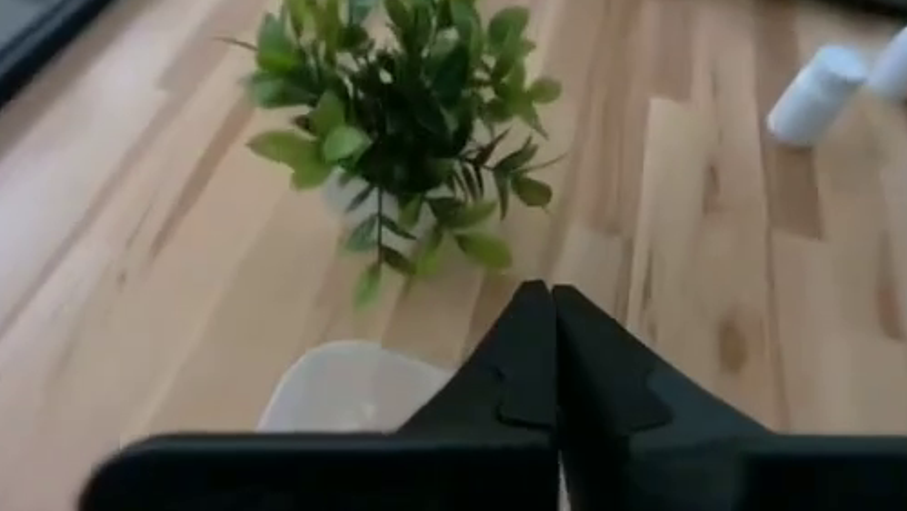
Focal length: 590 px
For the bottle @ [827, 82], the width is 0.039 meters.
The depth of the bottle @ [827, 82] is 0.407 meters.
